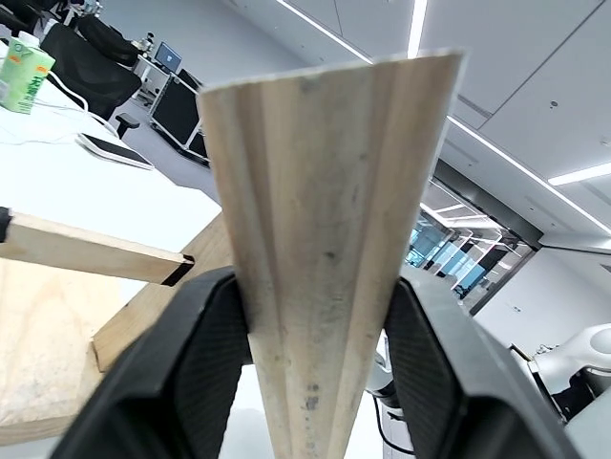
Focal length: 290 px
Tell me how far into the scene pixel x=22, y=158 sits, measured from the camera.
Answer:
Roughly 44.7 cm.
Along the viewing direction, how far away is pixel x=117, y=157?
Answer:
Roughly 66.5 cm.
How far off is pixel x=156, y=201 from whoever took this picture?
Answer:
Roughly 62.2 cm.
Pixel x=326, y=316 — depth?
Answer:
Roughly 7.7 cm.
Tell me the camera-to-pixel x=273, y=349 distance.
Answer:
Roughly 8.8 cm.
